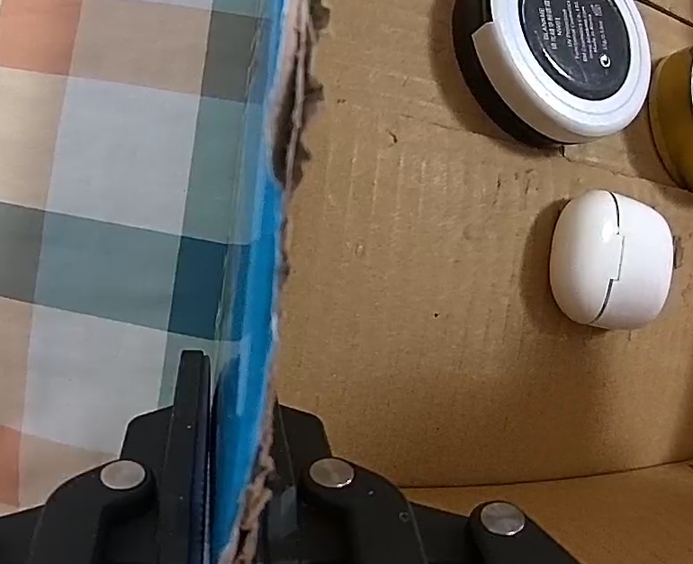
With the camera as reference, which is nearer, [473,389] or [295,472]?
[295,472]

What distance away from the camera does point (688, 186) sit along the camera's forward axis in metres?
0.21

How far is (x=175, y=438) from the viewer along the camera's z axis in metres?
0.09

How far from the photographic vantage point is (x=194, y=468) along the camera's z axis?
81 mm

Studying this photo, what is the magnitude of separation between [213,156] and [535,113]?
4.13 inches

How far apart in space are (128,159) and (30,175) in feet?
0.11

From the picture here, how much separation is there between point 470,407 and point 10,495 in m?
0.16

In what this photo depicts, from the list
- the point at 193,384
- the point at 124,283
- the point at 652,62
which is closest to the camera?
the point at 193,384

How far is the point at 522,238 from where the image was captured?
7.43 inches

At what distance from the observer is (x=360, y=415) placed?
0.18 meters

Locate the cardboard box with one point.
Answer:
[310, 113]

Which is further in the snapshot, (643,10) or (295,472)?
(643,10)

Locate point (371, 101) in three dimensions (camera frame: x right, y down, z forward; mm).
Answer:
(9, -57, 171)

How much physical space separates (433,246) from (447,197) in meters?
0.02

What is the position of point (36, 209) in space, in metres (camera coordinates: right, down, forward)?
(-0.095, -0.021, 0.151)

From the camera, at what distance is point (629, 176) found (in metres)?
0.20

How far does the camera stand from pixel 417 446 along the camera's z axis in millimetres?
184

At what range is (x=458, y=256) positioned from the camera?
182 millimetres
